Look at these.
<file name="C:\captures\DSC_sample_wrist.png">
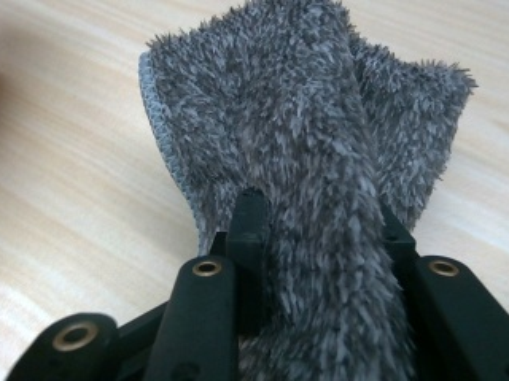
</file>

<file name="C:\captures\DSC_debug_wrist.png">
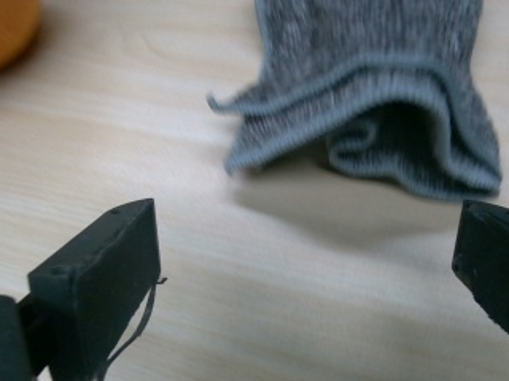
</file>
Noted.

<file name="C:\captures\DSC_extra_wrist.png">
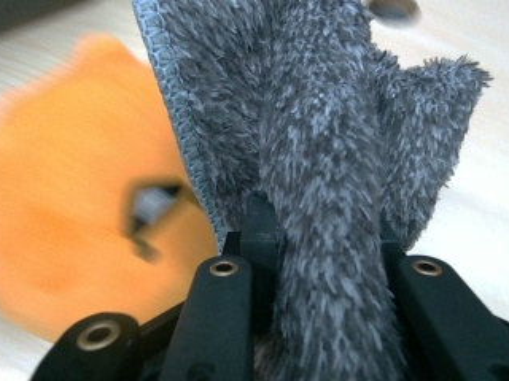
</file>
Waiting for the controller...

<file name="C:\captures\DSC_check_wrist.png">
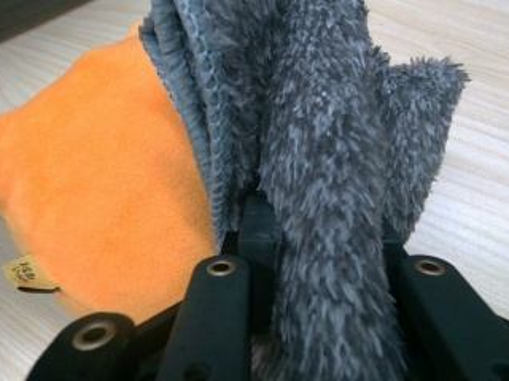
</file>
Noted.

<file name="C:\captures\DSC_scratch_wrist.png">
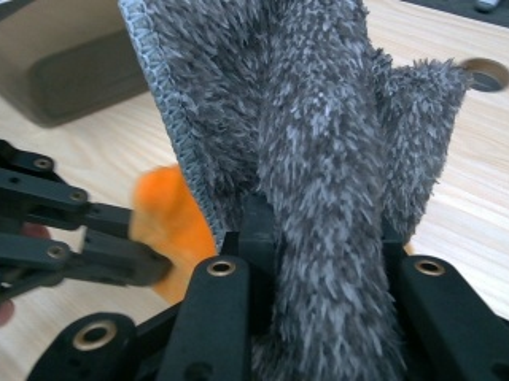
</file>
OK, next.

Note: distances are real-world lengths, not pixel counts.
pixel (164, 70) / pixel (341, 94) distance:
4 cm
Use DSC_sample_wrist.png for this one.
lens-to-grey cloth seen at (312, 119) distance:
9 cm
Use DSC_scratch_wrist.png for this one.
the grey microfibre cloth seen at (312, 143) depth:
8 cm
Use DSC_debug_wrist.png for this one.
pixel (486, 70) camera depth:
17 cm
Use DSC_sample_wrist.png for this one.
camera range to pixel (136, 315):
13 cm
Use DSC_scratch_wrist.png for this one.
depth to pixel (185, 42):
9 cm
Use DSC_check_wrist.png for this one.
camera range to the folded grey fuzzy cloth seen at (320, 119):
8 cm
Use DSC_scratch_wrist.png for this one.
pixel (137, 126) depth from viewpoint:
33 cm
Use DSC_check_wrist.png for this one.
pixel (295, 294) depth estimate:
7 cm
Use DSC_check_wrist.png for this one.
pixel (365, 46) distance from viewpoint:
9 cm
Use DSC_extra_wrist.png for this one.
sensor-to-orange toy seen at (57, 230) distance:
13 cm
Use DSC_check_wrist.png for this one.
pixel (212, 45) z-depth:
8 cm
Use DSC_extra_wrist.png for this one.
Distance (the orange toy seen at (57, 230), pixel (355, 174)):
11 cm
